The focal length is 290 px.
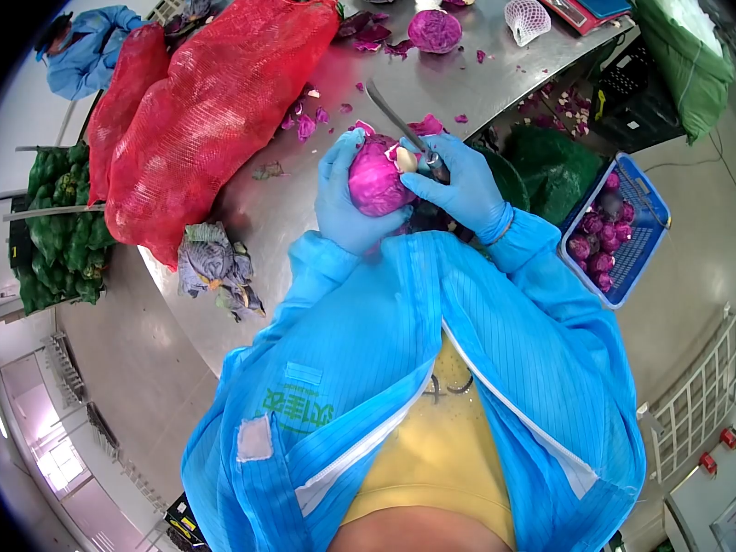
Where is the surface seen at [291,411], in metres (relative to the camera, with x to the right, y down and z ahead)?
(-0.055, 0.093, 0.177)

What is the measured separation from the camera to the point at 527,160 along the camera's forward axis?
100.6 cm

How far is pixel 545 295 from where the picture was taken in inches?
12.04

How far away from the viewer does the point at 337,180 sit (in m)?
0.317

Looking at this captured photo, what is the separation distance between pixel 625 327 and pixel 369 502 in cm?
211.5

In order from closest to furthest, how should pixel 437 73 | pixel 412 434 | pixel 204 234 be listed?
1. pixel 412 434
2. pixel 437 73
3. pixel 204 234

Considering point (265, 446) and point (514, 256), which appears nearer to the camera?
point (265, 446)

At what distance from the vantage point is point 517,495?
0.112 meters

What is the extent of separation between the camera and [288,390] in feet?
0.622

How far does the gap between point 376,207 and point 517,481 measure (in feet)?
1.018

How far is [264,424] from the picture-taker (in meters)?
0.147

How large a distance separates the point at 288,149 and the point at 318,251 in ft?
1.480

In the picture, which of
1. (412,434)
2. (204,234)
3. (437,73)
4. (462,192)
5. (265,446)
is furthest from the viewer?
(204,234)

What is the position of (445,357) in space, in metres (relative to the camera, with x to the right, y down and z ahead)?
(0.059, 0.063, 0.206)

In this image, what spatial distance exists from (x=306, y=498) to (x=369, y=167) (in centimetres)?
31.6

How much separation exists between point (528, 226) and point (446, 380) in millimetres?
209

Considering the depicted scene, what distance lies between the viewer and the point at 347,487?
13.3 centimetres

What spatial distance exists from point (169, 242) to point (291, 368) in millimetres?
800

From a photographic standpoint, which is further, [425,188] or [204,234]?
[204,234]

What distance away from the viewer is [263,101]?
51.4 cm

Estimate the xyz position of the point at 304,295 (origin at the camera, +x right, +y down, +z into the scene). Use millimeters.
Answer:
(-84, 25, 371)

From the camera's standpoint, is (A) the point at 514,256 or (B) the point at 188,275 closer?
(A) the point at 514,256

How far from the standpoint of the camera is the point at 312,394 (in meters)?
0.187
